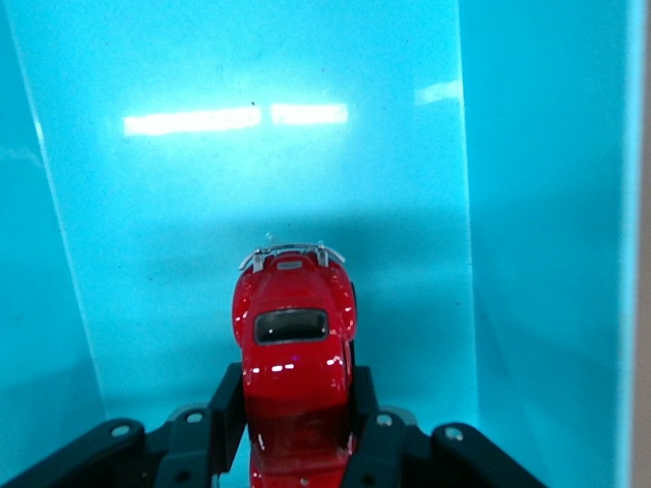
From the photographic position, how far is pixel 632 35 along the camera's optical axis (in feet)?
0.35

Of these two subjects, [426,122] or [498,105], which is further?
[426,122]

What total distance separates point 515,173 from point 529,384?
92mm

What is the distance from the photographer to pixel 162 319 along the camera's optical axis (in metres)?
0.21

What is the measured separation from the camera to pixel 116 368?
0.22 metres

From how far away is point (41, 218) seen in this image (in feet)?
0.62

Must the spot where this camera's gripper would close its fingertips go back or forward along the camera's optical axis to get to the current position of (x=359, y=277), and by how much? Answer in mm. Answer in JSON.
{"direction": "forward", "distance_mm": 53}

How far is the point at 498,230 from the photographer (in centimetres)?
18.3

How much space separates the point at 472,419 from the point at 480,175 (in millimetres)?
147

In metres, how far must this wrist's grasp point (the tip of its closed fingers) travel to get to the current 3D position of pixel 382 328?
0.07

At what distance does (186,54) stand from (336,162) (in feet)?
0.29

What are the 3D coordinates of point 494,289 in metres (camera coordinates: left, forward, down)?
(-0.083, 0.194, 0.022)

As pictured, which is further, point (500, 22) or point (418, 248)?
point (418, 248)

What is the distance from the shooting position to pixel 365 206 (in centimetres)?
21.0

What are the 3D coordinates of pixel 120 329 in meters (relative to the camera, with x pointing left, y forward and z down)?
(0.113, 0.212, 0.046)

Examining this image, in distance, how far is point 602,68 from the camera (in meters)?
0.12

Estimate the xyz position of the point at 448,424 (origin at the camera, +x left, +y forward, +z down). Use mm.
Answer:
(-34, 111, 51)

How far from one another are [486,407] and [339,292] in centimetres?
12.7

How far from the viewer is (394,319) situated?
0.22m

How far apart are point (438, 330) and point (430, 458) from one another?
4.91 inches

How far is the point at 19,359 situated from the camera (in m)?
0.17

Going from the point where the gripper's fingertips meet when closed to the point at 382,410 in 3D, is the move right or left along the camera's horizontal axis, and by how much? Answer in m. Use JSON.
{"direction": "right", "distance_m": 0.028}

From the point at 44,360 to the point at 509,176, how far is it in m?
0.23

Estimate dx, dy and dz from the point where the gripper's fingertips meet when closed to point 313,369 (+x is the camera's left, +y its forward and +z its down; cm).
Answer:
(-0.6, -3.6, -2.0)
